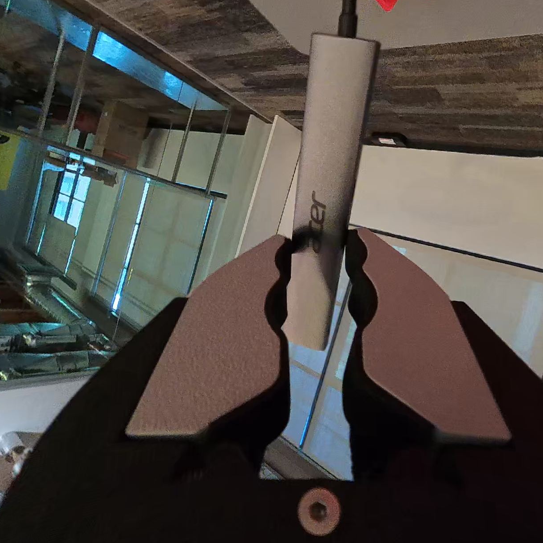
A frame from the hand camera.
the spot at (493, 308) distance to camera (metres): 2.25
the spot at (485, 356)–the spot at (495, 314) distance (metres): 2.63
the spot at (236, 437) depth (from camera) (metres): 0.07
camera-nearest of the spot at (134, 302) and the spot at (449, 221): spot at (449, 221)
